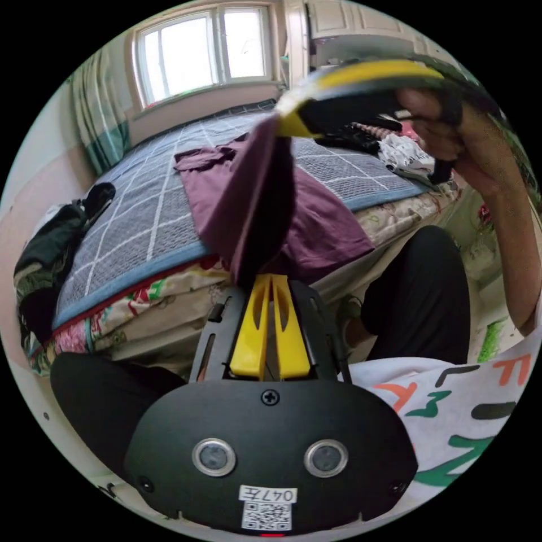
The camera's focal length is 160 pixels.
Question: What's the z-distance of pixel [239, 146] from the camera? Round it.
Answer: Somewhere near 44 cm.

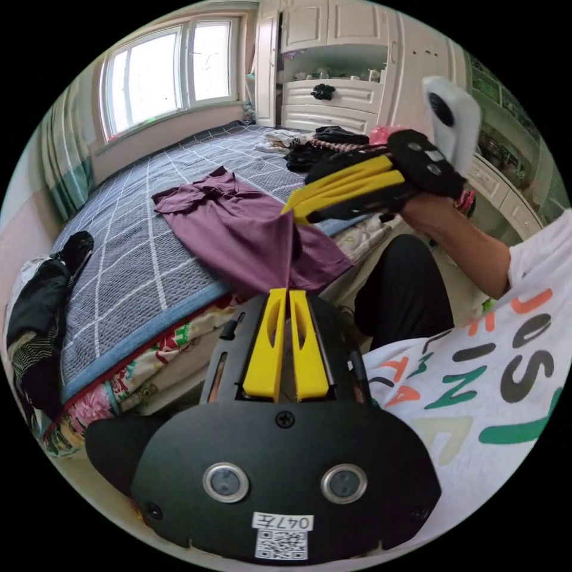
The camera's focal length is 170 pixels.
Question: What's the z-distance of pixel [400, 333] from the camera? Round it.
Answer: Somewhere near 27 cm.

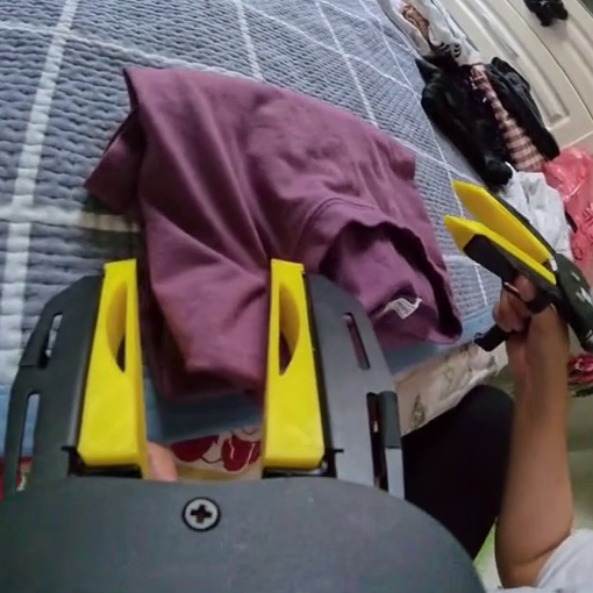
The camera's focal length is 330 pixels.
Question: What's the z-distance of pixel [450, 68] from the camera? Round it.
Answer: Somewhere near 68 cm.

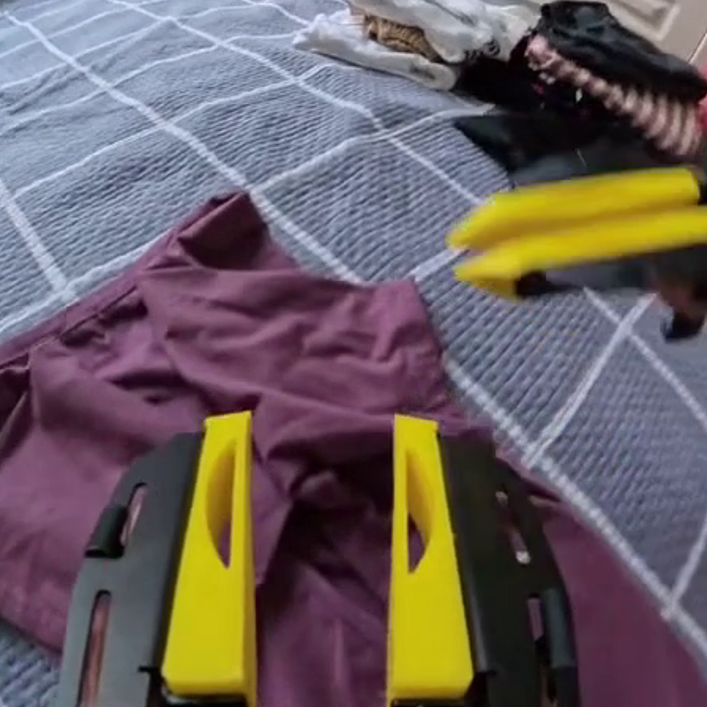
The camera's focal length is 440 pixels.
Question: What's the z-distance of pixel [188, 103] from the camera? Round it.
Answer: Somewhere near 45 cm.

